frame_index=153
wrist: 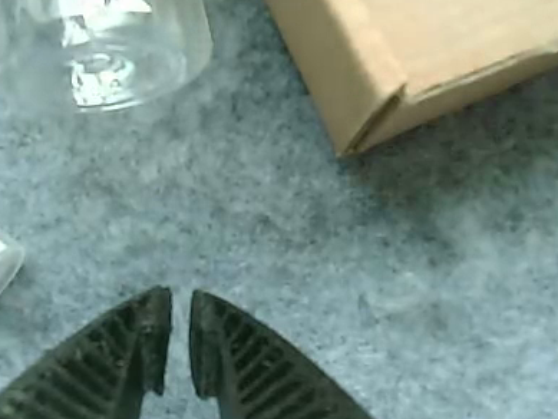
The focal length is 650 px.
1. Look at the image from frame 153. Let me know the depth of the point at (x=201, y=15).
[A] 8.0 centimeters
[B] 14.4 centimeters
B
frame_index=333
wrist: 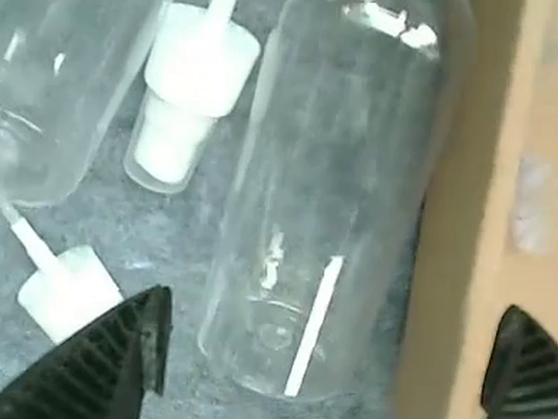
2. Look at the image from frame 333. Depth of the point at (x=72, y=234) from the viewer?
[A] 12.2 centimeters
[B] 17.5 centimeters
B
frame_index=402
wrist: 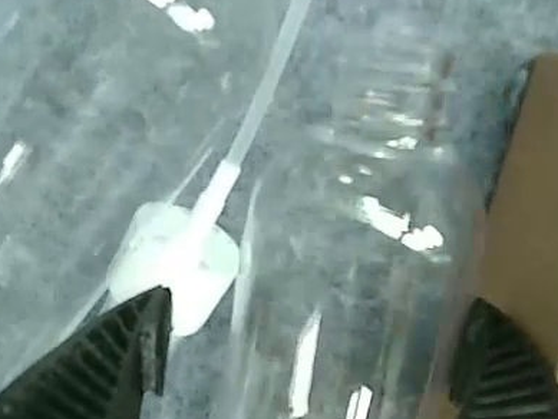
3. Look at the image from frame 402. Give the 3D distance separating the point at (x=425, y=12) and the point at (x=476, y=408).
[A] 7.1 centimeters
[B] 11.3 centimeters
A
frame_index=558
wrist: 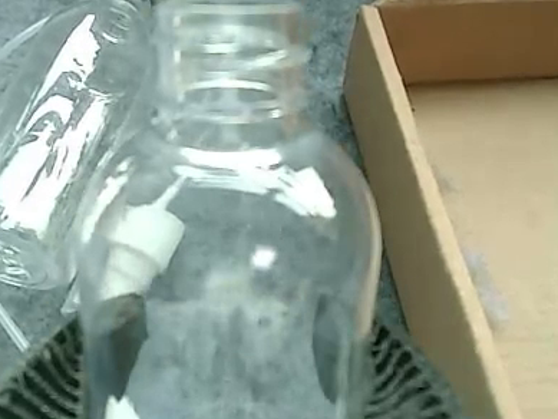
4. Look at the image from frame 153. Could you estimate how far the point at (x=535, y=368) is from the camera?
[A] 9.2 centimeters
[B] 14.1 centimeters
B
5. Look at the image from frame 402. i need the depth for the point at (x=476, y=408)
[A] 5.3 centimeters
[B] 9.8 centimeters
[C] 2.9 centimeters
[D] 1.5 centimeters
B
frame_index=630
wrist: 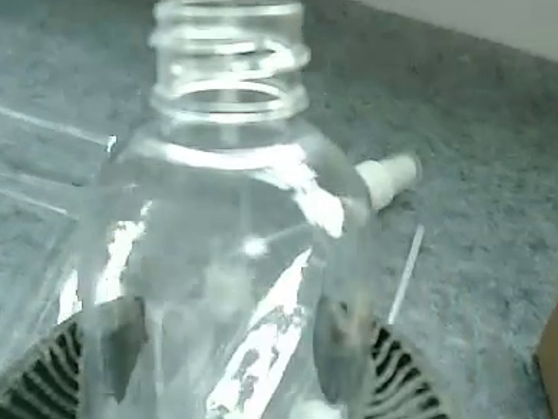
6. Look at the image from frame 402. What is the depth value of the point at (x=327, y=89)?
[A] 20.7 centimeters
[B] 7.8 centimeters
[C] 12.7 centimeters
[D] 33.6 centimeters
C
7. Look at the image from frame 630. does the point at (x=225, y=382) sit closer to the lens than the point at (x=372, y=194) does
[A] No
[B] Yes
B
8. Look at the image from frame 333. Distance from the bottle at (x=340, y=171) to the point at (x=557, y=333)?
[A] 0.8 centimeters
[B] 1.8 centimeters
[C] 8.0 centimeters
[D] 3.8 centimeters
C
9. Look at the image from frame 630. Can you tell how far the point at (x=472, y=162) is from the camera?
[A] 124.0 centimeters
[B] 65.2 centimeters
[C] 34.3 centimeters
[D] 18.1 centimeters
C
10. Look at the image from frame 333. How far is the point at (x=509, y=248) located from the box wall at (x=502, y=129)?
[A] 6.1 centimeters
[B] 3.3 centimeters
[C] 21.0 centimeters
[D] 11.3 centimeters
A
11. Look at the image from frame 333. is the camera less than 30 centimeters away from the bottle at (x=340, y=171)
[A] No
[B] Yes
B
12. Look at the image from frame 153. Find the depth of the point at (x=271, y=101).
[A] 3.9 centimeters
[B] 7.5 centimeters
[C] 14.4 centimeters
C
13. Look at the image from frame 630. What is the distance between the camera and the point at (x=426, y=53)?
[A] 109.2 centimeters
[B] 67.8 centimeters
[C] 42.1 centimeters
C
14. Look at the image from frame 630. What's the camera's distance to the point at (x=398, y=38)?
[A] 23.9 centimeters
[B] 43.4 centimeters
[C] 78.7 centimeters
B
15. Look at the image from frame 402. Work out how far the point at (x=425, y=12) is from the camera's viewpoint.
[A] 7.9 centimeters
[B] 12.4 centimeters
B
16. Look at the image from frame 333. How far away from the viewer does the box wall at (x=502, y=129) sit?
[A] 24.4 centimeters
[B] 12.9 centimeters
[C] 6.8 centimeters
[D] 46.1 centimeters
B
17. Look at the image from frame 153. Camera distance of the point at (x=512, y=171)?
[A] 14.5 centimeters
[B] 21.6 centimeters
A
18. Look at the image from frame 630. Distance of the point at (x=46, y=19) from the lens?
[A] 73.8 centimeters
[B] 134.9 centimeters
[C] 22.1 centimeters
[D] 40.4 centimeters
D
